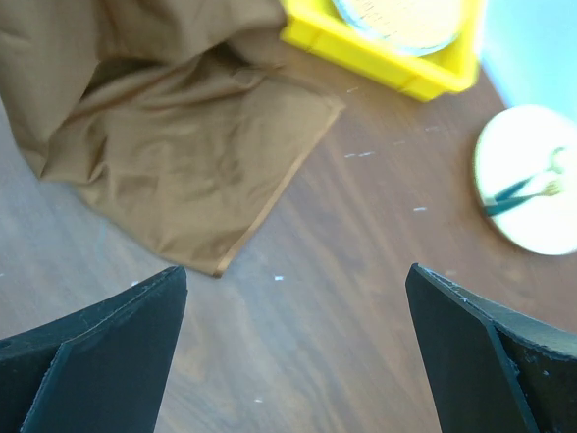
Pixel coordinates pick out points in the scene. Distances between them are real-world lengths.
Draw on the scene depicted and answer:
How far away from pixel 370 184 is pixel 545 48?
0.314 metres

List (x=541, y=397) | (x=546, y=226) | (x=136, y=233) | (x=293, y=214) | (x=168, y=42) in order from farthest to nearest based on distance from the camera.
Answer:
1. (x=546, y=226)
2. (x=293, y=214)
3. (x=136, y=233)
4. (x=168, y=42)
5. (x=541, y=397)

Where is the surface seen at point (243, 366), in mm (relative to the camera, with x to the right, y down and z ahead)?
(-44, 148, 376)

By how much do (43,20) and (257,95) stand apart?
0.220 meters

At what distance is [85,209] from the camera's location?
0.367 metres

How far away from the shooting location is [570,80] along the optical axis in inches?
19.62

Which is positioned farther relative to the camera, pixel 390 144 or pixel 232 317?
pixel 390 144

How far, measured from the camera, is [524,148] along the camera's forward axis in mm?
513

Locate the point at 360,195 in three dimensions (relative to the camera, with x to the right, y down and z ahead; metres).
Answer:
(0.083, -0.024, 0.445)

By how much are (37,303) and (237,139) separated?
0.244m

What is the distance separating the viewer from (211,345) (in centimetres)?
37.2

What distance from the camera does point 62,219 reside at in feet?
1.182

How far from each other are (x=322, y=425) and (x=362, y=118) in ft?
1.132

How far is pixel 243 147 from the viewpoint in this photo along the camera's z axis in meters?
0.419

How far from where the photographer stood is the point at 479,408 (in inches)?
3.49

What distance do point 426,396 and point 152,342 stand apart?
0.395 meters

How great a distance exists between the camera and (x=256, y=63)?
0.443 meters

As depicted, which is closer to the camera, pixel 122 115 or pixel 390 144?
pixel 122 115

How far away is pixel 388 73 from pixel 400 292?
0.258 meters

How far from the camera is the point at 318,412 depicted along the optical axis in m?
0.385

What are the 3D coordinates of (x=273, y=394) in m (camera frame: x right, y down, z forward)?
(-0.015, 0.176, 0.377)

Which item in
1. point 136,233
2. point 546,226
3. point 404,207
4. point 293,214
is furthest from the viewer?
point 546,226

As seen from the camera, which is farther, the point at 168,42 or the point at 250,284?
the point at 250,284
